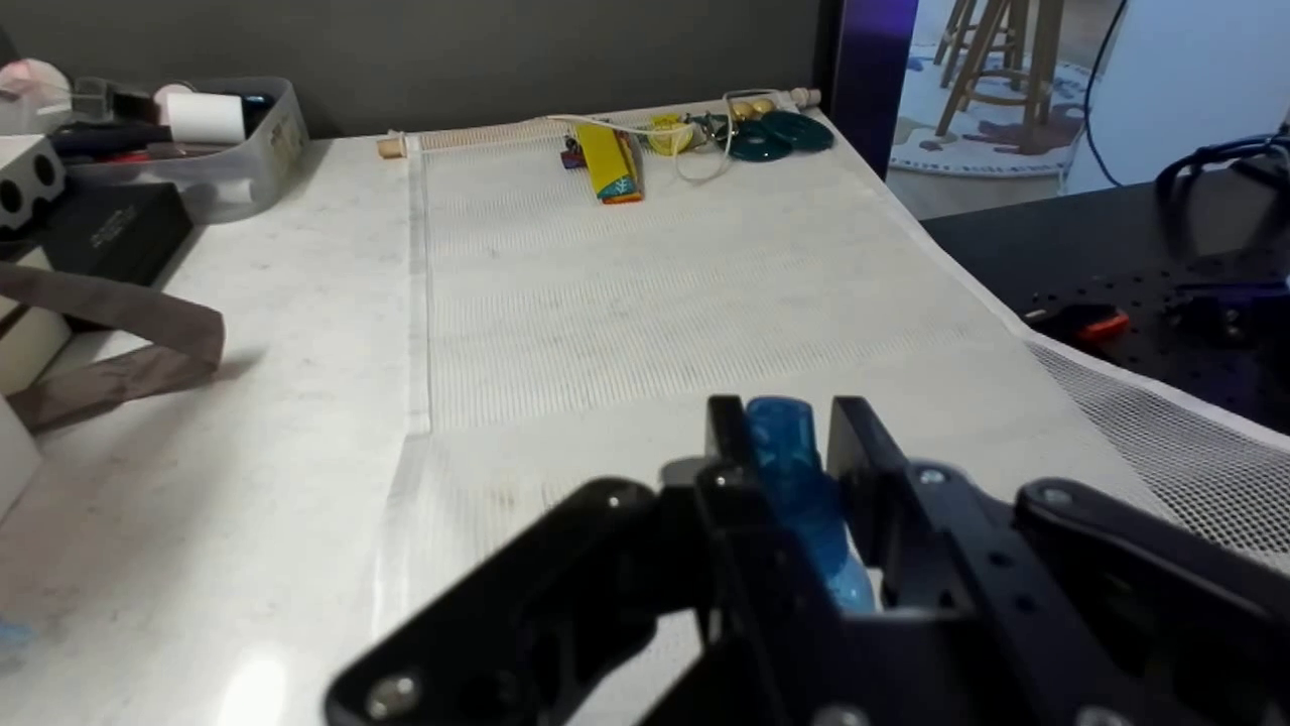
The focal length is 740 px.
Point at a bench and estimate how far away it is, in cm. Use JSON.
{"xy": [302, 303], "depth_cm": 39.8}
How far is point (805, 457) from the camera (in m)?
0.155
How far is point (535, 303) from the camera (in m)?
0.395
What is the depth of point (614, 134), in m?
0.521
